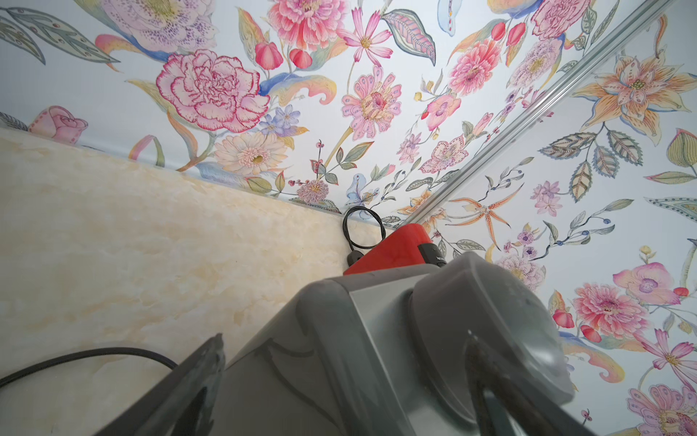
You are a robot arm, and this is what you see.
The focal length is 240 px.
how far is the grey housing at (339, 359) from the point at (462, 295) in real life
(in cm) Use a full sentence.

A string stretched from the point at (462, 295) to the grey housing at (339, 359) would measure 6.5 centimetres.

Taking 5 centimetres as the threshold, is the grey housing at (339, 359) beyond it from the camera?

Yes

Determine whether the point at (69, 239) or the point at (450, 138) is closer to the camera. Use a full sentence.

In this photo, of the point at (69, 239) and the point at (450, 138), the one closer to the camera is the point at (69, 239).

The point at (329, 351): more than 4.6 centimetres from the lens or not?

Yes

